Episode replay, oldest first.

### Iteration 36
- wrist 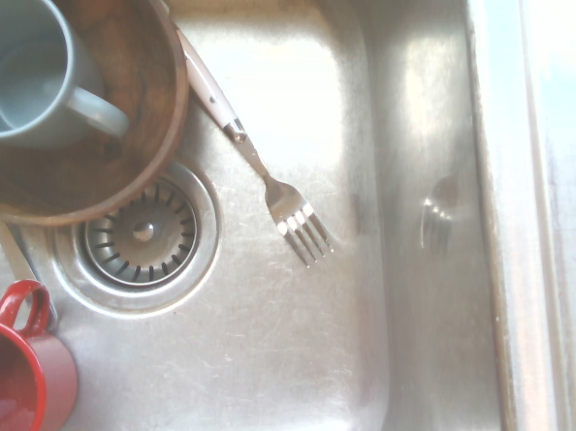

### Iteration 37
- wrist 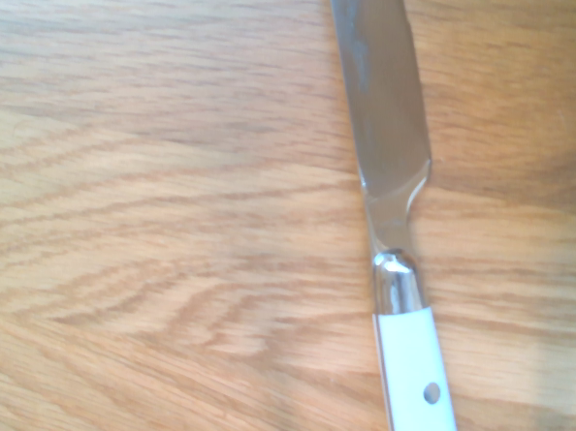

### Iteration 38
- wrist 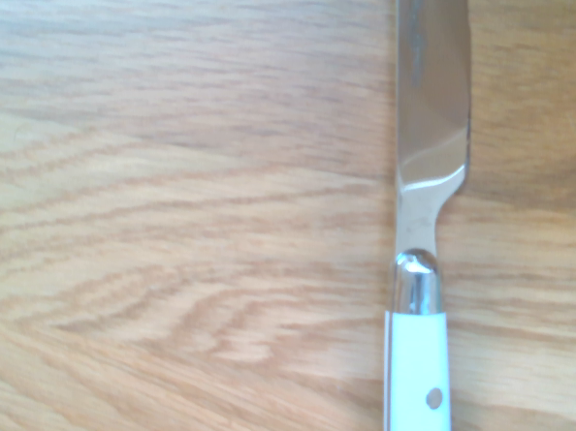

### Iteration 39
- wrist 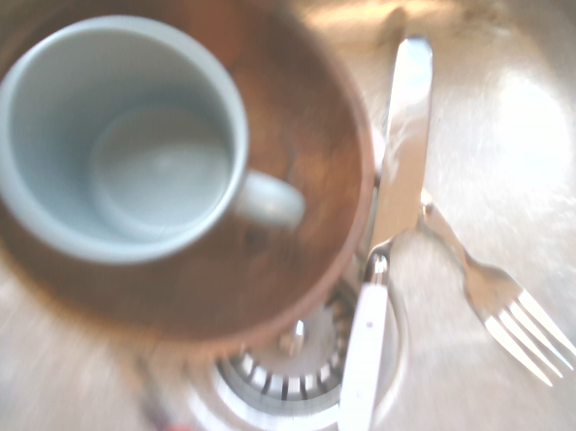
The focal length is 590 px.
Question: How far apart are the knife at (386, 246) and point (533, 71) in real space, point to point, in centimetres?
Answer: 11.7 cm

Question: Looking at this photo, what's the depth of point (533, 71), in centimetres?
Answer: I'd estimate 30.4 cm.

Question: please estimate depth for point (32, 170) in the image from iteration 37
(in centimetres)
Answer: Roughly 14.1 cm.

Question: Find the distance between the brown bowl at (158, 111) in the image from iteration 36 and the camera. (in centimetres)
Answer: Somewhere near 40.1 cm.

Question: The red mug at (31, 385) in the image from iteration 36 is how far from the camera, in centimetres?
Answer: I'd say 38.1 cm.

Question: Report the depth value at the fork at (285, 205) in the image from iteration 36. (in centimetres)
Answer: Depth: 40.7 cm.

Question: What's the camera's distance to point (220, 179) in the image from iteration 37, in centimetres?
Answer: I'd say 14.0 cm.

